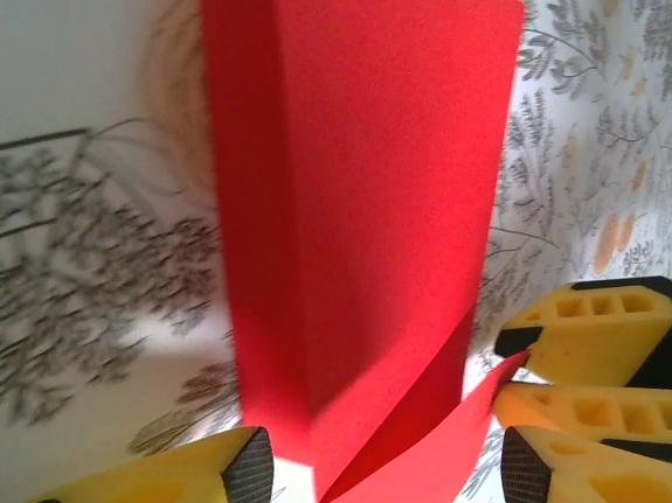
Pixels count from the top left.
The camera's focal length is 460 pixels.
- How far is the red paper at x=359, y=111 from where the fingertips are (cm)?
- Approx. 7.2 centimeters.
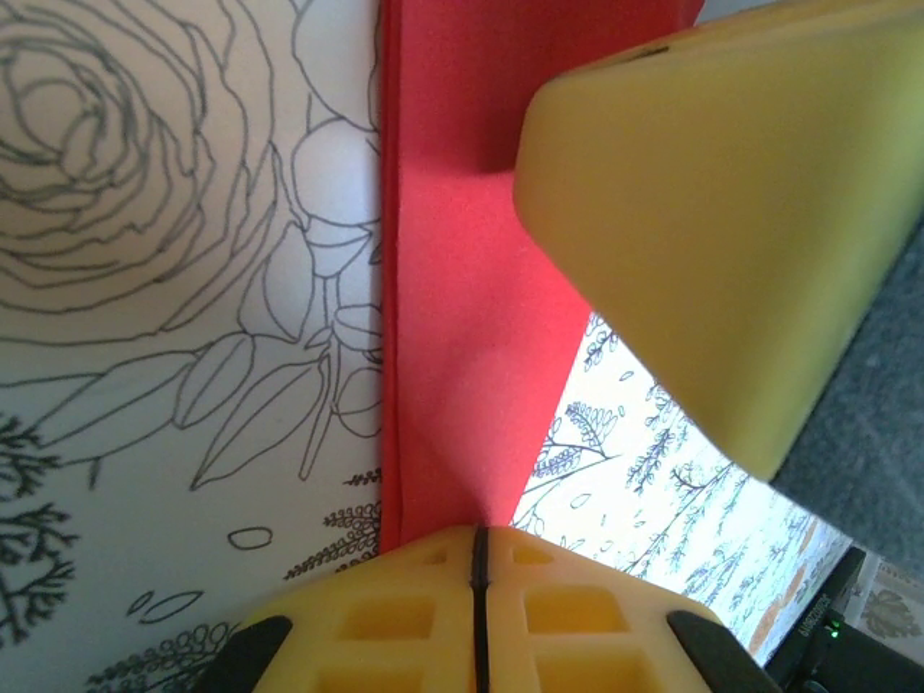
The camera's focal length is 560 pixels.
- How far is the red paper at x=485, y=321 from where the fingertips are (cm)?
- Approx. 4.1 centimeters.
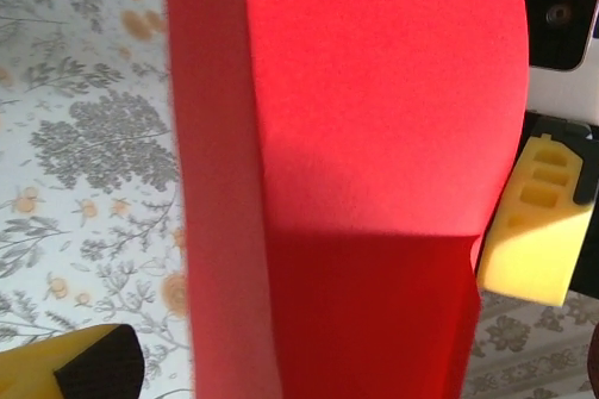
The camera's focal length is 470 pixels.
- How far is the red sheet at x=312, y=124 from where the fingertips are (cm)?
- Approx. 4.5 centimeters.
